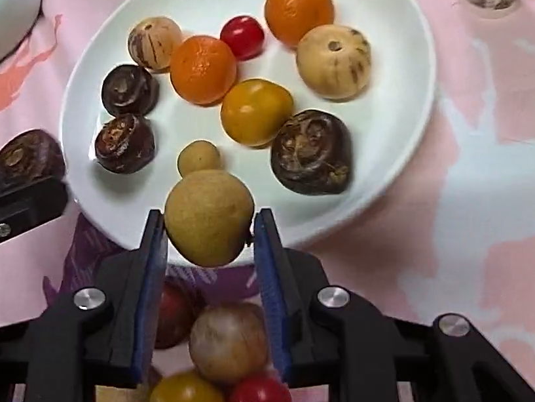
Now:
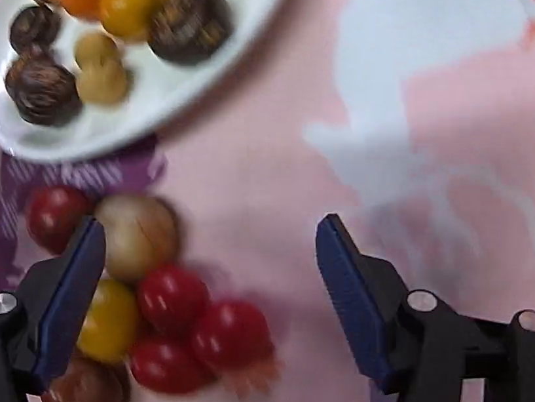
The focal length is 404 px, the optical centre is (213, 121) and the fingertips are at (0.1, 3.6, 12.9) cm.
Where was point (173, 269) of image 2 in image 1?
[266, 380]
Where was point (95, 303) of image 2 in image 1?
[183, 396]
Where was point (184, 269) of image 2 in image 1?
[275, 379]
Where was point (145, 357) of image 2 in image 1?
out of view
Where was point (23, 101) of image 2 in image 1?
[114, 172]
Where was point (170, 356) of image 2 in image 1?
out of view
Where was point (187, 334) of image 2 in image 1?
out of view
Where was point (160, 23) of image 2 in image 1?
[290, 151]
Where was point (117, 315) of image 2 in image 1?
out of view
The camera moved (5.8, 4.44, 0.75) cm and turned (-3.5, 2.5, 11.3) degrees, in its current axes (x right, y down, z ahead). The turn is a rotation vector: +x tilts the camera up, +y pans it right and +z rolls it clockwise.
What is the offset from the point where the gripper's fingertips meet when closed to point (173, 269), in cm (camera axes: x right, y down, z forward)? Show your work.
Same point in image 1: (266, 380)
Lens distortion: too large to triangulate
Estimated depth ≈ 16.0 cm
Right of the camera ≈ -1.7 cm
Down from the camera ≈ 6.2 cm
From the fingertips = (right, down, depth) - fingertips = (-1.7, 6.2, 16.0) - (0.1, 3.6, 12.9) = (-1.8, 2.6, 3.1) cm
Between the fingers? no
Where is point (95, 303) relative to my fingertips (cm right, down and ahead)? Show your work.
Same point in image 1: (183, 396)
Lens distortion: too large to triangulate
Estimated depth ≈ 15.7 cm
Right of the camera ≈ -5.1 cm
Down from the camera ≈ 7.9 cm
From the fingertips = (right, down, depth) - fingertips = (-5.1, 7.9, 15.7) - (0.1, 3.6, 12.9) = (-5.2, 4.3, 2.8) cm
Between the fingers? no
